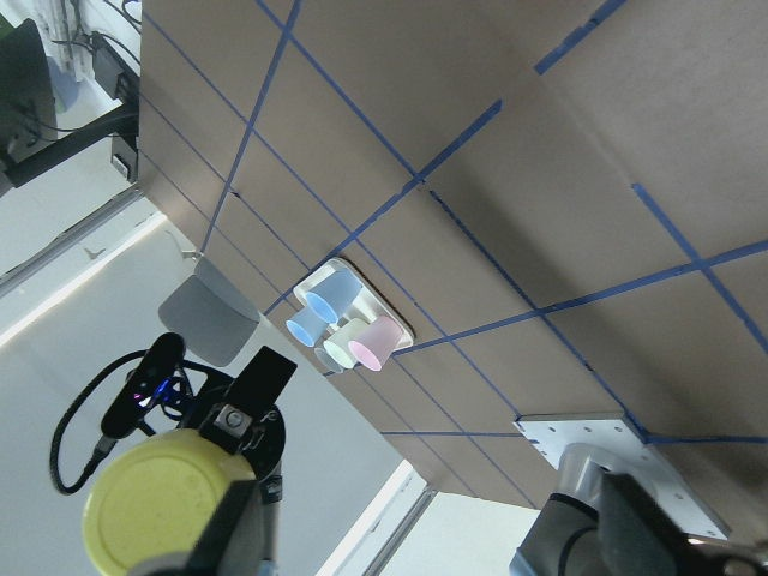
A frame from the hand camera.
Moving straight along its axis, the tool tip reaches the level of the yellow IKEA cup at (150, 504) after 15.8 cm.
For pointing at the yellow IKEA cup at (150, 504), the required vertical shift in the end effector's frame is down.
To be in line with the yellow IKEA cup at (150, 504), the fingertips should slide 15.1 cm left.
